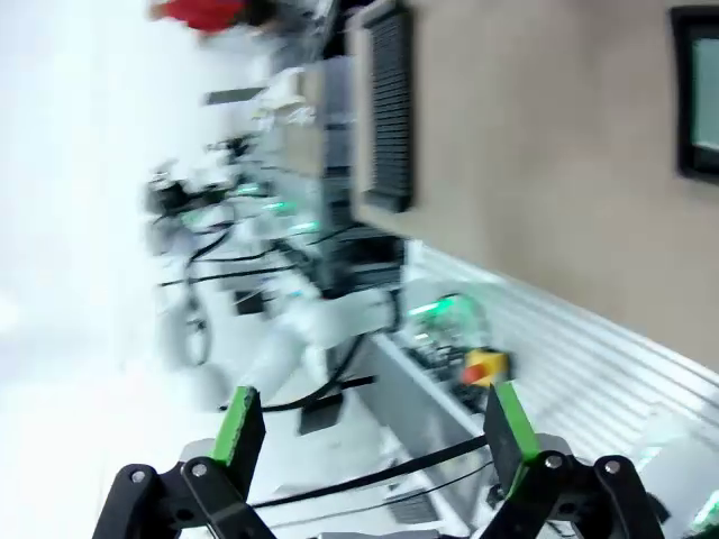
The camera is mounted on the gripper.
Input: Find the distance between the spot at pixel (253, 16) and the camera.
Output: Roughly 1.859 m
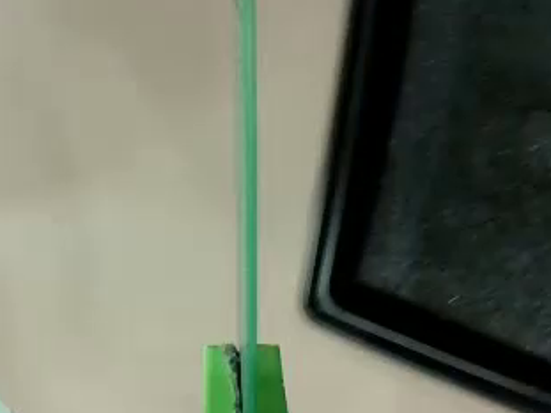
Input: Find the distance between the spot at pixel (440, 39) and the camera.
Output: Roughly 0.211 m
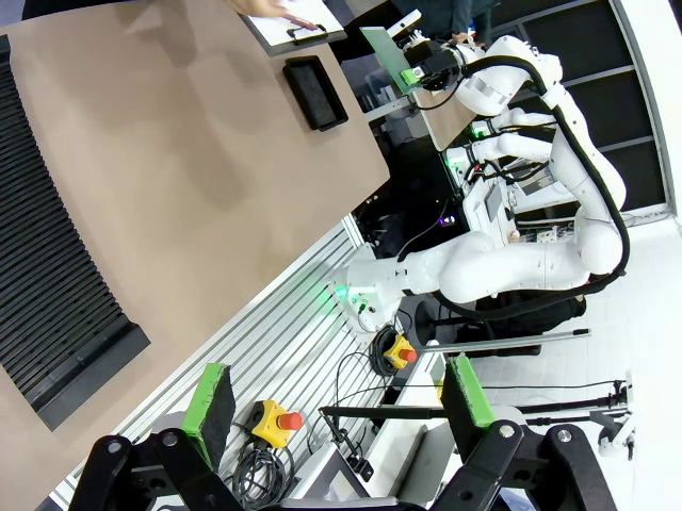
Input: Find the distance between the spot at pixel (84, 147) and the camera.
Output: Roughly 0.443 m
